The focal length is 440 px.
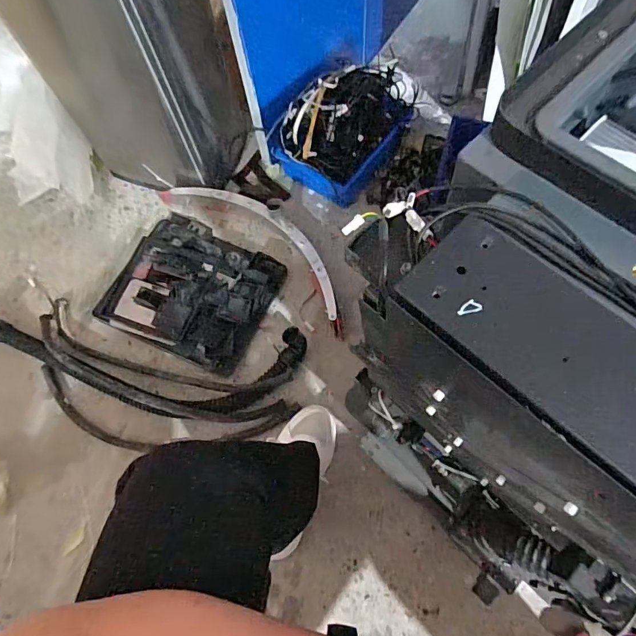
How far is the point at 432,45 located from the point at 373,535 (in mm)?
1249

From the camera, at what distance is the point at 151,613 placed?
0.893 feet

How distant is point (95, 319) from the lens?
3.190 feet

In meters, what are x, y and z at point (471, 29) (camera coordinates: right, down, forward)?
(0.340, -0.634, 0.959)

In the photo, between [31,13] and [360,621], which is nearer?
[360,621]

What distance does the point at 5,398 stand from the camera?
36.21 inches

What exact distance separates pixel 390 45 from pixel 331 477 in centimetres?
118.7

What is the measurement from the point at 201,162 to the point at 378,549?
2.863ft

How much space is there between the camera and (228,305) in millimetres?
913

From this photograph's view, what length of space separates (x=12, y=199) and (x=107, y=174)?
23.4 cm

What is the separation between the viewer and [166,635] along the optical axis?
272mm

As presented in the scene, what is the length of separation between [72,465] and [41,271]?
45.8 cm

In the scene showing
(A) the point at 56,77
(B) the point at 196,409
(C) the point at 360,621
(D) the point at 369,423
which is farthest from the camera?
(A) the point at 56,77

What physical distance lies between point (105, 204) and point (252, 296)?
19.11 inches

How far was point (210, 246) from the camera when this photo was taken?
992 millimetres

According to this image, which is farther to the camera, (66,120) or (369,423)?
(66,120)

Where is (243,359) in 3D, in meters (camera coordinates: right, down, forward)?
(-0.152, 0.087, 0.914)

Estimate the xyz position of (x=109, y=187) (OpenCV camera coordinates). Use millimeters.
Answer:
(-515, -325, 1135)

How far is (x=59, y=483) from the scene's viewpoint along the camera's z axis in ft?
2.835

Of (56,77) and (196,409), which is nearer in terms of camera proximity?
(196,409)

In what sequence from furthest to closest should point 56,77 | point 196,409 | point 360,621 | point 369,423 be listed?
1. point 56,77
2. point 196,409
3. point 360,621
4. point 369,423

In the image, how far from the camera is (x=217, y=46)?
94.6 cm

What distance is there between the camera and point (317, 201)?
106.2 centimetres
